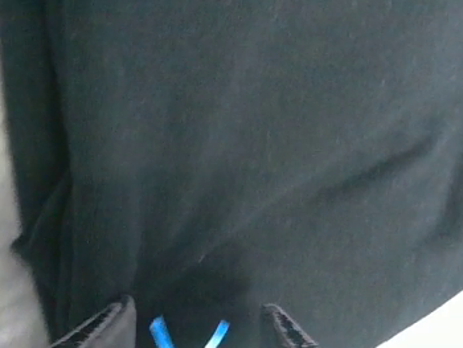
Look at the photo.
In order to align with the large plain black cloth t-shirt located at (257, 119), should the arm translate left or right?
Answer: Right.
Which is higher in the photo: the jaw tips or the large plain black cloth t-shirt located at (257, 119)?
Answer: The large plain black cloth t-shirt located at (257, 119).
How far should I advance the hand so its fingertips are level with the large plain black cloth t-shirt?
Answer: 5.3cm.
